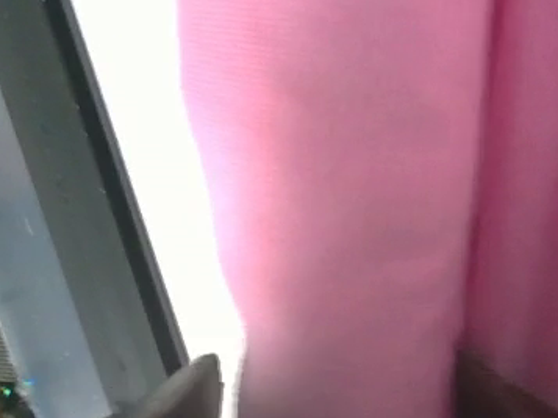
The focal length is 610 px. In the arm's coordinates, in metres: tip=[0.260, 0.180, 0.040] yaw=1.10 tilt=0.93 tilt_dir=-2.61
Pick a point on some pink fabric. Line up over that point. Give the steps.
Pink fabric: pixel (533, 140)
Spot straight below the gripper: (337, 366)
Gap right in the image ~ 0.029 m
Gap up in the image ~ 0.055 m
Image right, in the arm's axes = (cos(yaw), sin(yaw)) = (cos(1.10), sin(1.10)) = (0.454, 0.891)
Image up, in the arm's axes = (-sin(yaw), cos(yaw)) = (-0.891, 0.454)
Move = gap right * image right + gap up * image up = 0.029 * (0.454, 0.891) + 0.055 * (-0.891, 0.454) = (-0.036, 0.051) m
Target = tip + move = (0.260, 0.180) + (-0.036, 0.051) = (0.224, 0.231) m
Distance to move = sqrt((-0.036)**2 + 0.051**2) = 0.062 m
Lined up before the move (within 0.02 m)? 0.062 >= 0.02, so no
